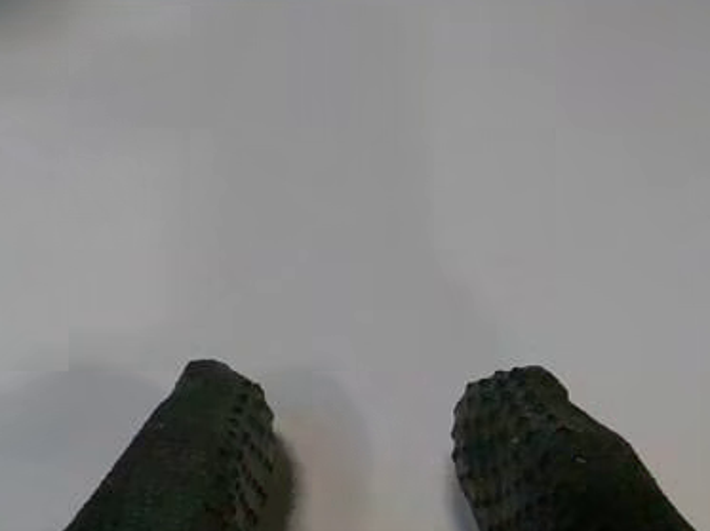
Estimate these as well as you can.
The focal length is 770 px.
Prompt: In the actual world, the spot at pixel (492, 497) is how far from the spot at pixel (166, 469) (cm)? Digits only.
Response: 4.5

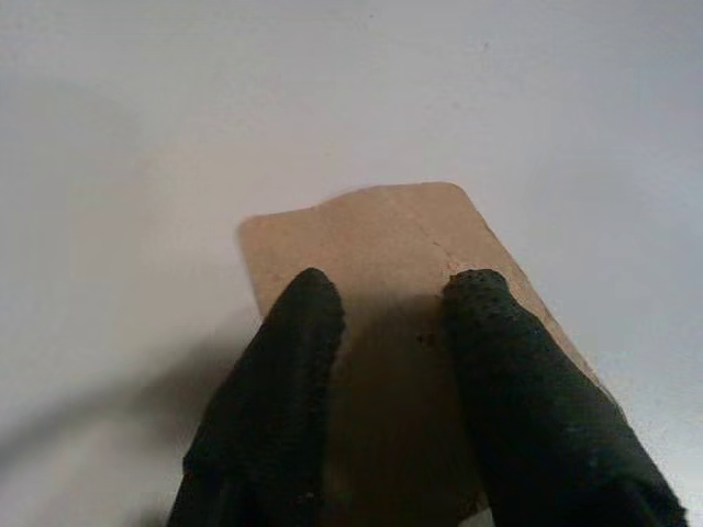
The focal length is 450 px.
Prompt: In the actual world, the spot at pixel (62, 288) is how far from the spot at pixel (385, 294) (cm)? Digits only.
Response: 7.8

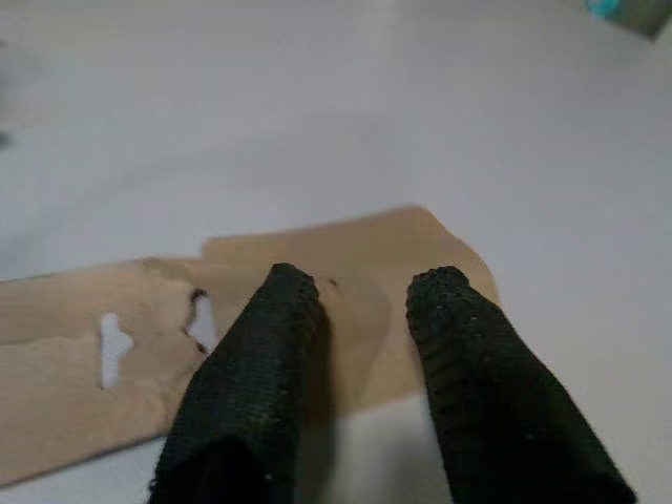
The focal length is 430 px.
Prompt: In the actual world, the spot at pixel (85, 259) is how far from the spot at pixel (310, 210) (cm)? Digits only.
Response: 7.3

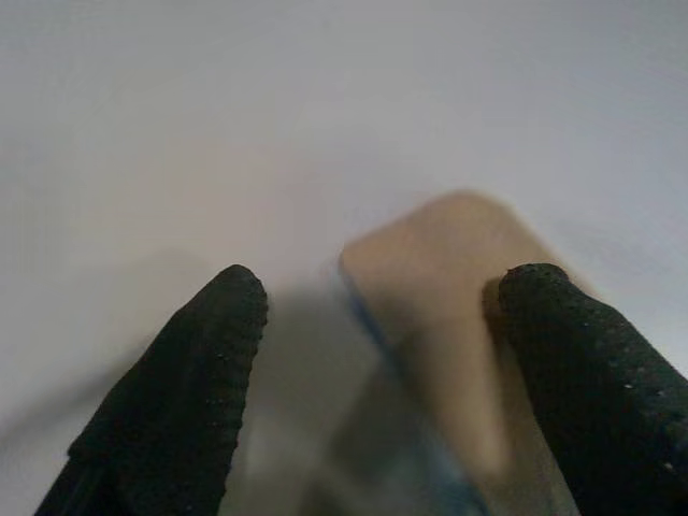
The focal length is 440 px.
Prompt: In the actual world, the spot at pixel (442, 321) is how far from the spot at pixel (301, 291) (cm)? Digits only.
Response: 3.9

